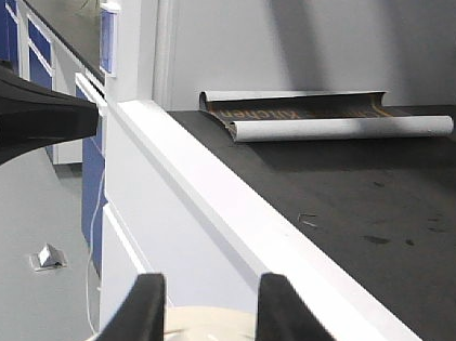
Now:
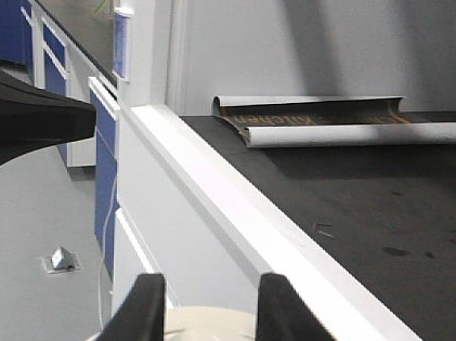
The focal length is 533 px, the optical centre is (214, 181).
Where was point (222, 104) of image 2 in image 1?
[208, 99]
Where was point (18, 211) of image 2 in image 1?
[5, 209]
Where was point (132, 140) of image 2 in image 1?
[120, 136]
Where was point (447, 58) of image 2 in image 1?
[429, 54]
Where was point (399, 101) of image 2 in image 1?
[382, 95]
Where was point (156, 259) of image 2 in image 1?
[145, 255]
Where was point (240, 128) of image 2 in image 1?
[227, 122]
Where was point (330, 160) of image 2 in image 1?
[315, 153]
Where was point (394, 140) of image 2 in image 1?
[377, 133]
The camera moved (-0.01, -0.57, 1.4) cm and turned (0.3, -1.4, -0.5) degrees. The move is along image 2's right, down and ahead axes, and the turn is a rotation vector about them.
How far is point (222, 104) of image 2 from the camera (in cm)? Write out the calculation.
Same point in image 1: (208, 99)
Lens distortion: small
With the camera's turn undone = (208, 99) rotated by (-0.3, 1.4, 0.5) degrees = (222, 102)
Disparity in y = 102 − 104 = -2 px, too small to triangulate
Depth by eye ≈ 93.1 cm
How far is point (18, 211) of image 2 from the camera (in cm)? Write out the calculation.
Same point in image 1: (5, 209)
Lens distortion: small
With the camera's turn undone = (5, 209) rotated by (-0.3, 1.4, 0.5) degrees = (20, 210)
Disparity in x = 20 − 18 = 2 px, too small to triangulate
Depth by eye ≈ 224.8 cm
